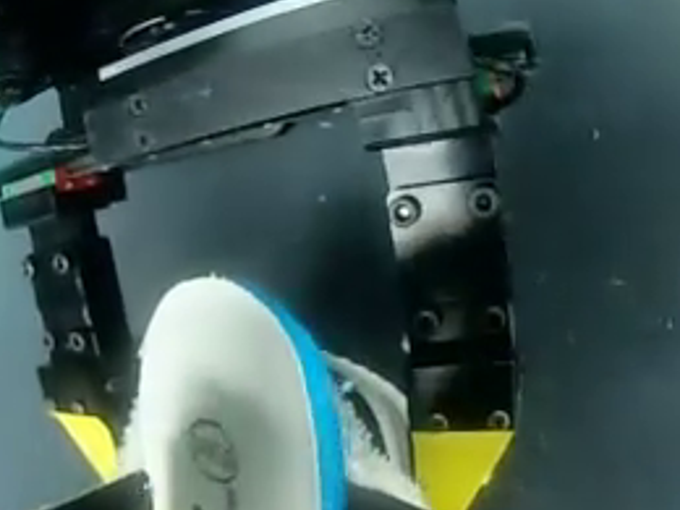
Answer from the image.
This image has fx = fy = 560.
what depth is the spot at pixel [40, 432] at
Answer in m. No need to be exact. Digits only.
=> 0.18
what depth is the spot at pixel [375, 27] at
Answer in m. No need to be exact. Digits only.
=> 0.08
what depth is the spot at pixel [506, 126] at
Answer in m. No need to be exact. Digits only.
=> 0.16
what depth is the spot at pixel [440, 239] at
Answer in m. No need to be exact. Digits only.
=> 0.09
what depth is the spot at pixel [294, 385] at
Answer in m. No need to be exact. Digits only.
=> 0.10
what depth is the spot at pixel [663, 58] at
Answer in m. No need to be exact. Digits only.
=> 0.15
